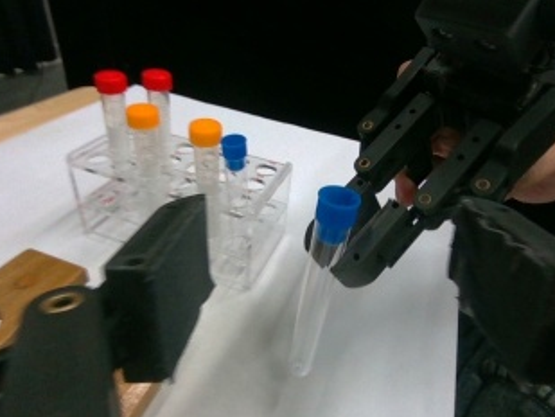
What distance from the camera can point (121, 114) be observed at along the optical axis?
30.3cm

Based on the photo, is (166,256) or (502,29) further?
(502,29)

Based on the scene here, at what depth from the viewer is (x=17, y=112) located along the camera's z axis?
0.552 m

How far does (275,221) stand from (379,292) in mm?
102

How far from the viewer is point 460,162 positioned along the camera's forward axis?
0.520 ft

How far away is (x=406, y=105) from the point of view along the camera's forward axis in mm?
194

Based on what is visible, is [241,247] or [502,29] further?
[241,247]

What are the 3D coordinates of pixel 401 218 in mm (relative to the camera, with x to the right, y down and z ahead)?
(51, 4, 158)

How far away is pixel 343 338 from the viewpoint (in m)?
0.272

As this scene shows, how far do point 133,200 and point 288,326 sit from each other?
15.2cm

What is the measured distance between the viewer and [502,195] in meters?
0.154

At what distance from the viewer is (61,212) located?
0.358 meters

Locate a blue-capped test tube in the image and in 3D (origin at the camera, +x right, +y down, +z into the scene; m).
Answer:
[325,263], at (0.021, 0.024, 0.167)

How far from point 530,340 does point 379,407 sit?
192 mm

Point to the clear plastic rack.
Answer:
(243, 241)

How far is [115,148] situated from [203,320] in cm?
15.3

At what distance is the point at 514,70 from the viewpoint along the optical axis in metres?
0.156

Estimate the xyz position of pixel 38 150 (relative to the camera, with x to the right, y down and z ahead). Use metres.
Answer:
(-0.264, -0.065, 0.441)

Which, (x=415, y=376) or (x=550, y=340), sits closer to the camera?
(x=550, y=340)
